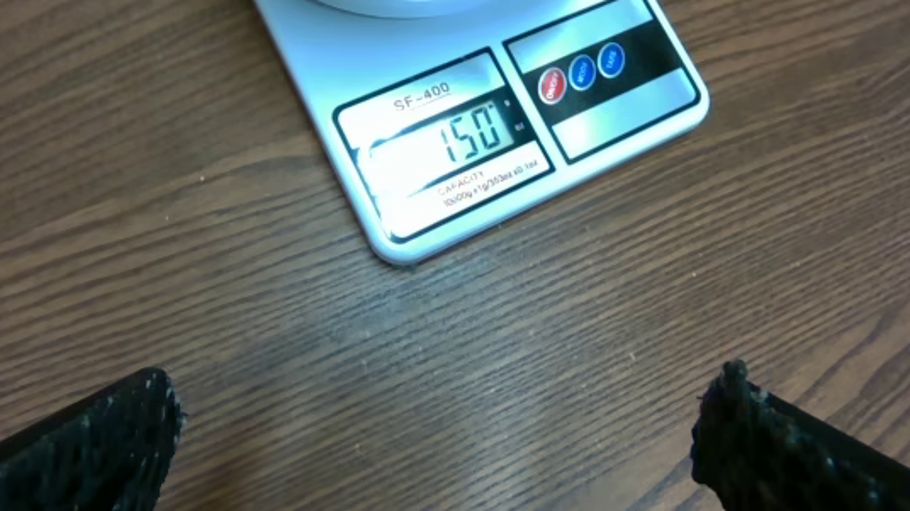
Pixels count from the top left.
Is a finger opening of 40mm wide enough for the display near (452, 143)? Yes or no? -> Yes
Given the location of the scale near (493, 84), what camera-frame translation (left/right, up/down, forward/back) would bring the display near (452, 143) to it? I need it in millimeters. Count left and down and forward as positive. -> (-16, -24, 7)
